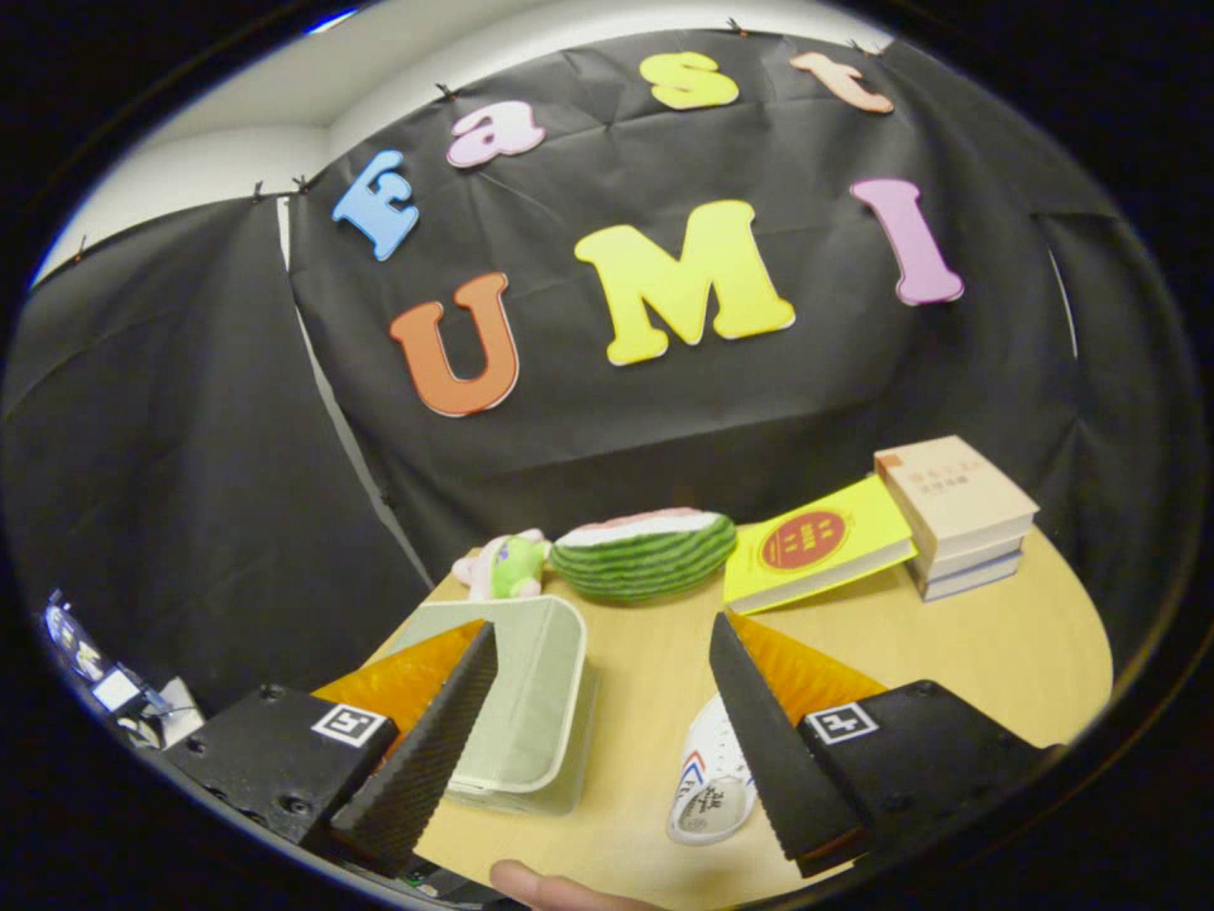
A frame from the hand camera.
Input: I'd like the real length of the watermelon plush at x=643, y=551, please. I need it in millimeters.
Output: 286 mm
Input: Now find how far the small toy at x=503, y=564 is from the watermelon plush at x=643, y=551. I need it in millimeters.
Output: 246 mm
